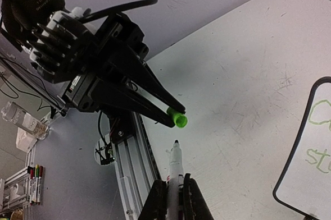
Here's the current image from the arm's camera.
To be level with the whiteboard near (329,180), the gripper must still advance 4.1 cm.
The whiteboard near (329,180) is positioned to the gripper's right.
